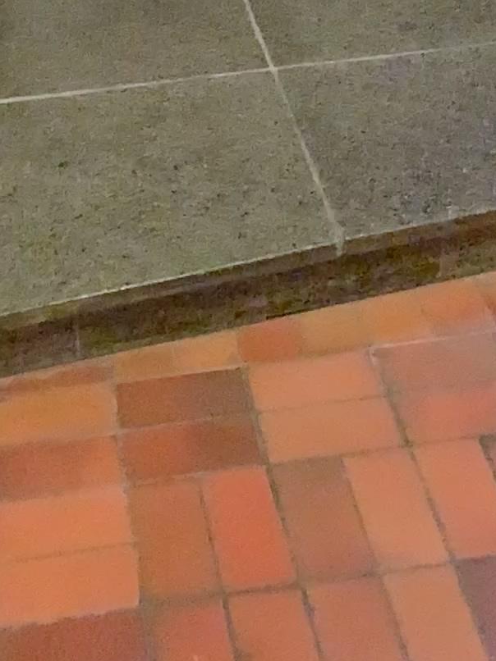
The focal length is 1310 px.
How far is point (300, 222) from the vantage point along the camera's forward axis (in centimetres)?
205

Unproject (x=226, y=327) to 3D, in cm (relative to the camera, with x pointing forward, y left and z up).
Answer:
(209, 3, 1)

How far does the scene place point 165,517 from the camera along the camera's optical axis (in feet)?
6.02

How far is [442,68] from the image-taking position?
238 centimetres

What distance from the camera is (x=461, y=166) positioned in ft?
7.06

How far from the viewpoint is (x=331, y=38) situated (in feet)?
8.13

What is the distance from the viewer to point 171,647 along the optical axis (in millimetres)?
1682

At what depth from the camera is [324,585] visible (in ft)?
5.73

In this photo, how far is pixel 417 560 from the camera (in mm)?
1776

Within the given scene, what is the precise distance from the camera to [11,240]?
2.03 meters

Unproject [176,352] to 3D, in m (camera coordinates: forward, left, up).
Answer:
(2.06, 0.11, -0.03)
